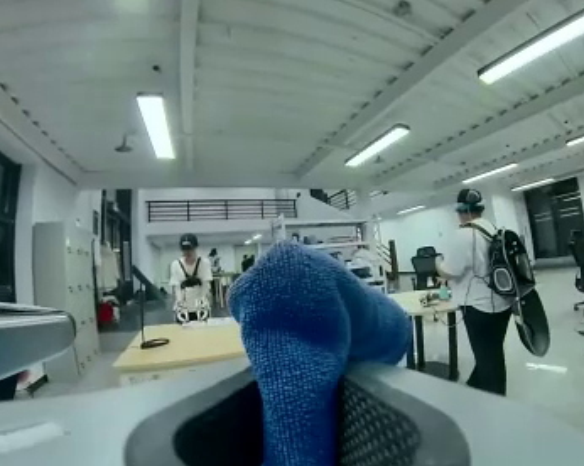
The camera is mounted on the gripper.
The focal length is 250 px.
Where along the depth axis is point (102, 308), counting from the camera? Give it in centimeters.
345.7 cm, roughly.
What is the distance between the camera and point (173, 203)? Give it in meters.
The depth is 4.536 m.
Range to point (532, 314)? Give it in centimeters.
It's about 113.6 cm away.
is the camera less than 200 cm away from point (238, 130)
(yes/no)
no
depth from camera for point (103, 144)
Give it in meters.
I'd say 2.706 m.
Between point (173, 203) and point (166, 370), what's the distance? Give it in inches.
I get 153.9 in.
